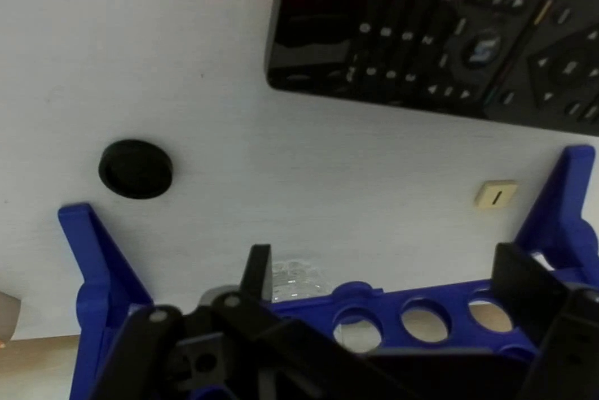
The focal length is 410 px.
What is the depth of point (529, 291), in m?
0.135
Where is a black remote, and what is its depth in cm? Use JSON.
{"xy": [451, 62], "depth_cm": 15.0}
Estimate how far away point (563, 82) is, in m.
0.160
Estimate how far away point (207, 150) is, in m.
0.196
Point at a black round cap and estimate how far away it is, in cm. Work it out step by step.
Position in the image: (135, 169)
Edges: (98, 169), (172, 169)
Size in the image = 172 − 98 = 74 px
Physical size ≈ 3.2 cm
Depth = focal length × physical size ÷ size in the image = 410 × 3.2 ÷ 74 = 17.7 cm
